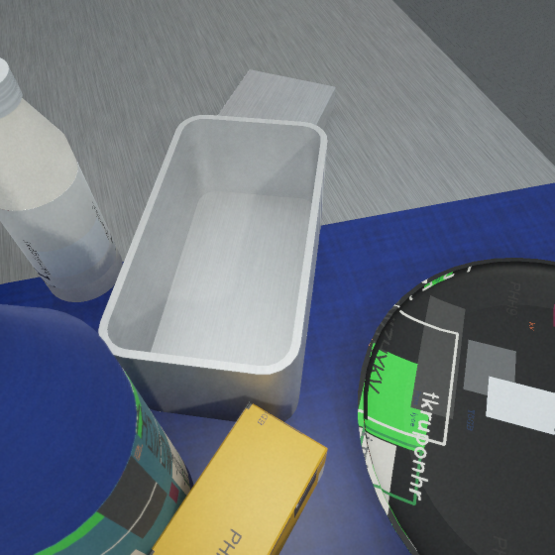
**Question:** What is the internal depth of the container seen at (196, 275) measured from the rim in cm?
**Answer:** 6 centimetres

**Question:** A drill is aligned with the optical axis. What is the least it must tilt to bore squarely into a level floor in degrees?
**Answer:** 35 degrees

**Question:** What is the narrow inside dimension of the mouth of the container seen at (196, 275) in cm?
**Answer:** 8 centimetres

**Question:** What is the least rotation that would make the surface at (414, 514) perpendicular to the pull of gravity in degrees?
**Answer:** 20 degrees

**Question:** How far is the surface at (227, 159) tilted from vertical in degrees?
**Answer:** 0 degrees

